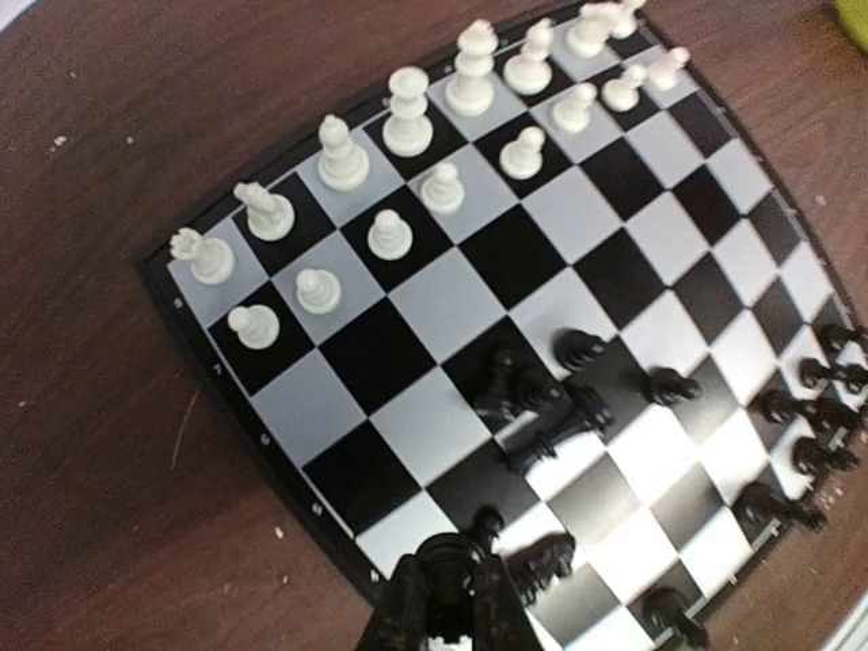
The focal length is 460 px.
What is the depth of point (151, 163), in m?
0.177
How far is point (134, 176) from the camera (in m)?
0.176
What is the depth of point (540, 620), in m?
0.157
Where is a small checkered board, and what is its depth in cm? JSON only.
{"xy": [655, 238], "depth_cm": 17.5}
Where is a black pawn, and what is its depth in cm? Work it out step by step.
Position in the image: (577, 349)
Endpoints: (562, 332), (591, 361)
Apparent size = √((591 - 562)² + (361 - 332)²) = 41 px
True size ≈ 1.5 cm
Depth = focal length · true size / apparent size = 460 · 1.5 / 41 = 16.8 cm
